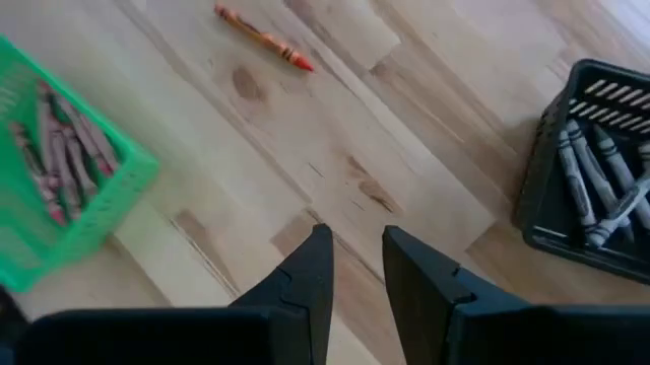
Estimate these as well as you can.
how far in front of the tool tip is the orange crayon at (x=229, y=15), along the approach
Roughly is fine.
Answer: approx. 186 mm
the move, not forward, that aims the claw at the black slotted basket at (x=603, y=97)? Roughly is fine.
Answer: right 159 mm, then up 34 mm
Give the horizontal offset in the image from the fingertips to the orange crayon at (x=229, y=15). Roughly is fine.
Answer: left 90 mm
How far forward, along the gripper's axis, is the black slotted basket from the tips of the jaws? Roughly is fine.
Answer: approx. 114 mm
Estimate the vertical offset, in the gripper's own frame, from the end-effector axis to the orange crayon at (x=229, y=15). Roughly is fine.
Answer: up 88 mm
